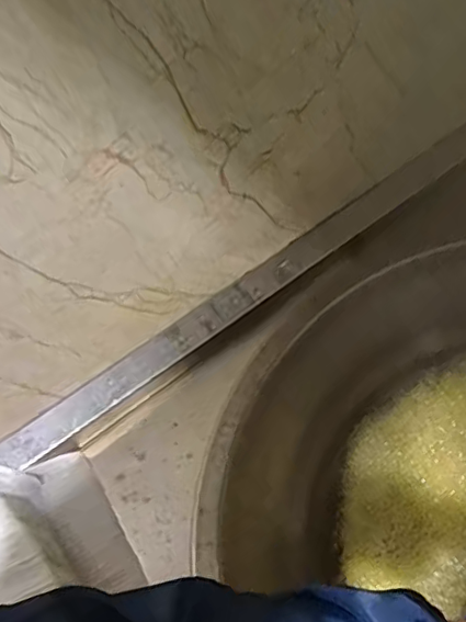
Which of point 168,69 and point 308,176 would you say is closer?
point 168,69

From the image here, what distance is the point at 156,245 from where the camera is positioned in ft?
2.30

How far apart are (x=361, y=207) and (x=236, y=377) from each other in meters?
0.30

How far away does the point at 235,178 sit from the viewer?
709 millimetres

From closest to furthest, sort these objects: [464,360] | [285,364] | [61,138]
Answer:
[61,138] → [285,364] → [464,360]

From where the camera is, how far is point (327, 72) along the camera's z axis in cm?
69.3

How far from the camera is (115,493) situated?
71.0 centimetres

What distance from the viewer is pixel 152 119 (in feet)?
2.00

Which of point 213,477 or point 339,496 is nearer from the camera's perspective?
point 213,477

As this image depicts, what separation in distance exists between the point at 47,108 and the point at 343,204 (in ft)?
1.39

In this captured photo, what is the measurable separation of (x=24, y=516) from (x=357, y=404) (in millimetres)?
411

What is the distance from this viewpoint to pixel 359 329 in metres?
0.73

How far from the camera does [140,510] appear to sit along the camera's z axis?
0.69 meters

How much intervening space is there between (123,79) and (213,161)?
0.13 metres

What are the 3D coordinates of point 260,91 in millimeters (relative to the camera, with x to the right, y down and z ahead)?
(33, -211, 659)

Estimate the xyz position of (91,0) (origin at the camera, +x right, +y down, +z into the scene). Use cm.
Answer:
(-9.8, -22.3, 52.7)

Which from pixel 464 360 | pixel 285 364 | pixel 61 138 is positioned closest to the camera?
pixel 61 138

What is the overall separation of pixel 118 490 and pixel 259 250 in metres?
0.34

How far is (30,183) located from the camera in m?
0.58

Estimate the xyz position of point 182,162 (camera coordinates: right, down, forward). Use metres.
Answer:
(-0.044, -0.139, 0.656)

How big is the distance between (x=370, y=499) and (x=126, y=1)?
0.56m

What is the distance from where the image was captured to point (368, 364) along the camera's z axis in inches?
29.80

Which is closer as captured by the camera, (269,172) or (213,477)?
(213,477)
